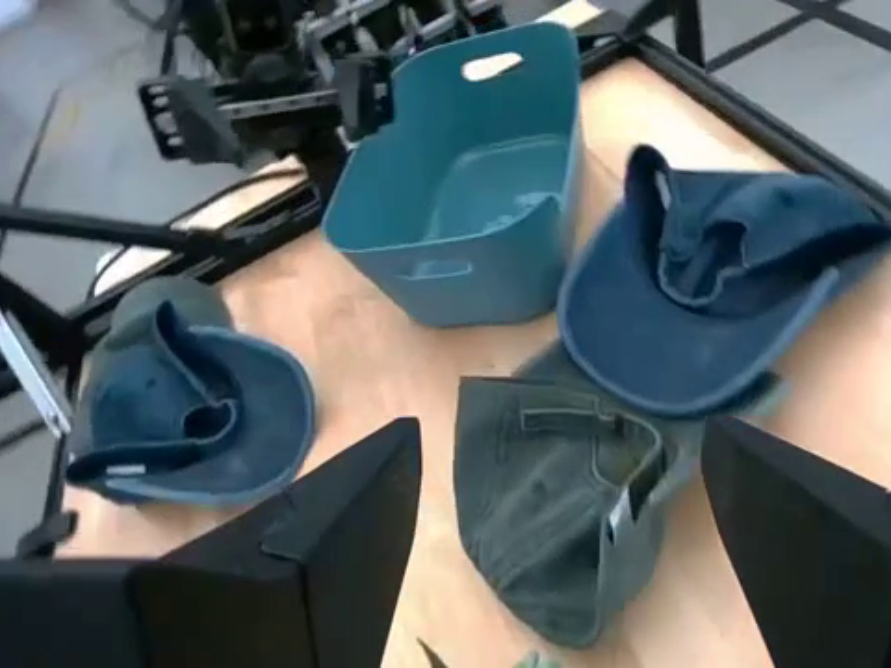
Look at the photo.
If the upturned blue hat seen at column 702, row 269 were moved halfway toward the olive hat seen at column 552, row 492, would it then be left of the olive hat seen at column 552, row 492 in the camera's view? No.
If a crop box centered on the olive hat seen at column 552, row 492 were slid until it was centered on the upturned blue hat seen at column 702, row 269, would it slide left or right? Right.
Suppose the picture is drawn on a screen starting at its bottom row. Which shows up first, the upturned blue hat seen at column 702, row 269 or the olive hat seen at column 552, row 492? The olive hat.
